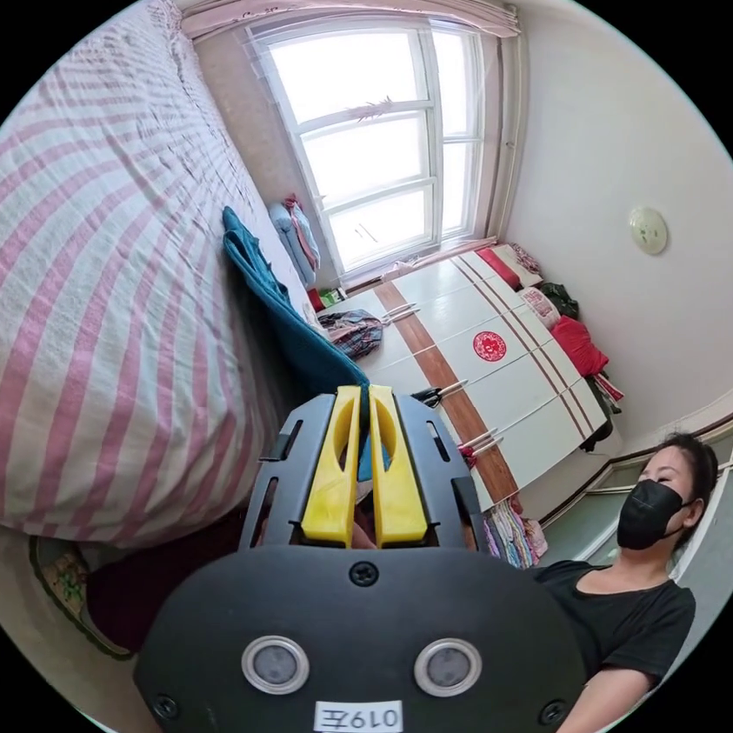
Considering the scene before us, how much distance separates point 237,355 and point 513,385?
9.312ft

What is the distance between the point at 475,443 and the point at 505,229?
363.6cm

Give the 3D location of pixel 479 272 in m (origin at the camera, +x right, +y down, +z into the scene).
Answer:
(1.651, -1.383, 3.250)

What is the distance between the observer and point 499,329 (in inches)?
110.52

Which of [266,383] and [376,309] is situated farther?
[376,309]

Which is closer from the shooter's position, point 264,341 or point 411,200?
point 264,341

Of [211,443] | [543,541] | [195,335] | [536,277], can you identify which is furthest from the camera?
[536,277]

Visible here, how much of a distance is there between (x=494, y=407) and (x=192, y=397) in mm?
2751

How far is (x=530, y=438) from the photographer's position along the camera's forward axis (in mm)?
2225

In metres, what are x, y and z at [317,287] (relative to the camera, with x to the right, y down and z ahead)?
(-0.706, -1.172, 3.472)

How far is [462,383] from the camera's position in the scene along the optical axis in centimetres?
261.7

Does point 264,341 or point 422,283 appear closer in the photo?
point 264,341

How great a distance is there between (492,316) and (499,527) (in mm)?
2485

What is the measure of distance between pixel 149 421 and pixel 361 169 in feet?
11.573

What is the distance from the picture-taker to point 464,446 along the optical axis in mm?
2307

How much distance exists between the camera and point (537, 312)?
2.785m

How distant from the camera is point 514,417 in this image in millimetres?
2350

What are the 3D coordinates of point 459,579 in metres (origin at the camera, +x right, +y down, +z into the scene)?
(0.023, 0.050, 0.042)

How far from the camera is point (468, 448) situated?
90.43 inches

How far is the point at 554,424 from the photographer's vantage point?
2216 millimetres

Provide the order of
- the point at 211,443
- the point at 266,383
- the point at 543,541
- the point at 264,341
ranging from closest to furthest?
the point at 211,443
the point at 266,383
the point at 264,341
the point at 543,541

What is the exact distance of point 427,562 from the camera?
1.81 inches

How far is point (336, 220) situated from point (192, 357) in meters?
3.433
